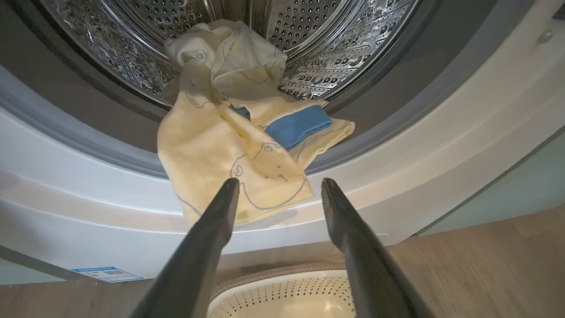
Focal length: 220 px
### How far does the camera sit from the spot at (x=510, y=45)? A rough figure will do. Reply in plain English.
The depth of the spot at (x=510, y=45) is 5 in.

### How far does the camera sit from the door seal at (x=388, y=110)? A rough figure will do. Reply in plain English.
The depth of the door seal at (x=388, y=110) is 7 in.

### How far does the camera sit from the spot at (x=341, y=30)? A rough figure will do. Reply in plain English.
The depth of the spot at (x=341, y=30) is 15 in.

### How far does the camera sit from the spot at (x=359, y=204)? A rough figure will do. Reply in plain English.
The depth of the spot at (x=359, y=204) is 10 in.

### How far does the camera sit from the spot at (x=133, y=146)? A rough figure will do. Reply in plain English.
The depth of the spot at (x=133, y=146) is 7 in.

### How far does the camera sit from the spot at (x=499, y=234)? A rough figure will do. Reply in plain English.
The depth of the spot at (x=499, y=234) is 22 in.

